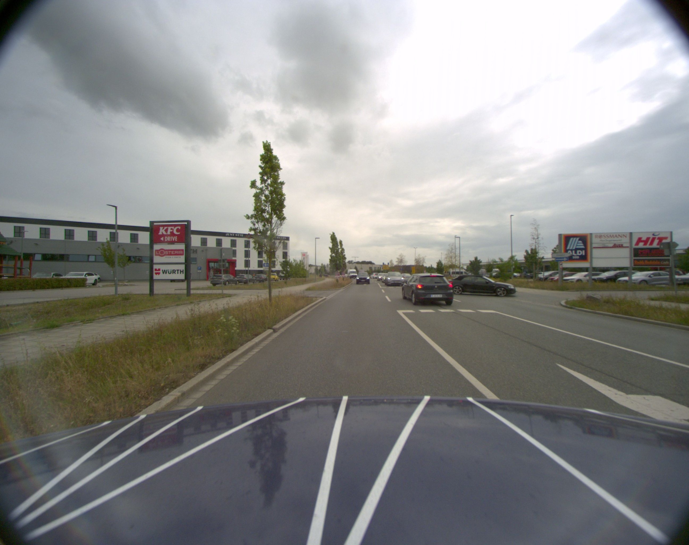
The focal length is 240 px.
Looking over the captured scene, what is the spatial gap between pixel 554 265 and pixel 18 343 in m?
39.9

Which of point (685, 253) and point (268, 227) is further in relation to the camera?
point (685, 253)

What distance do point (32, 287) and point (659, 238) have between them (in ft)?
172

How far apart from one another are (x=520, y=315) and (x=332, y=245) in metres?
24.0

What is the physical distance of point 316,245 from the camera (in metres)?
39.5

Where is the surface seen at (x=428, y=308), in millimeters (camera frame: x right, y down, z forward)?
(3703, 1462, 10797)

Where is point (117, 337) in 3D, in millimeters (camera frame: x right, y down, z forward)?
(-5848, 1589, 6207)

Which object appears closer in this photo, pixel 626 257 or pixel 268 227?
pixel 268 227

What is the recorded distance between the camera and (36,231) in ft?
189

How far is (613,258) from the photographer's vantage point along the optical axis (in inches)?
769

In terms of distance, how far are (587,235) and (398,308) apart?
66.1ft

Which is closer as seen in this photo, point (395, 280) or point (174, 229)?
point (174, 229)

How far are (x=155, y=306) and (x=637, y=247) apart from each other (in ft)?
110

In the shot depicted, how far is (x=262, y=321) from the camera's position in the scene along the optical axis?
675cm

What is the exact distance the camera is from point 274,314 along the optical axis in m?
8.47

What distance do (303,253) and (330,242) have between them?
2734 centimetres

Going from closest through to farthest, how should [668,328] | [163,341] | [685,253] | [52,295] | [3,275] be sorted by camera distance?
[163,341] < [668,328] < [52,295] < [3,275] < [685,253]

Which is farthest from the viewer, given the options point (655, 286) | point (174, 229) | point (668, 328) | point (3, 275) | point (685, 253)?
point (685, 253)

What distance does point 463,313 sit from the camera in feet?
31.7

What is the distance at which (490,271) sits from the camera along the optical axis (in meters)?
43.9

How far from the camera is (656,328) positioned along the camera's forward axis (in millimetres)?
7187

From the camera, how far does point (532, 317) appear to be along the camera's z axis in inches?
345

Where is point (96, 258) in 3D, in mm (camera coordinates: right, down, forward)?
(-41768, -2757, 40476)
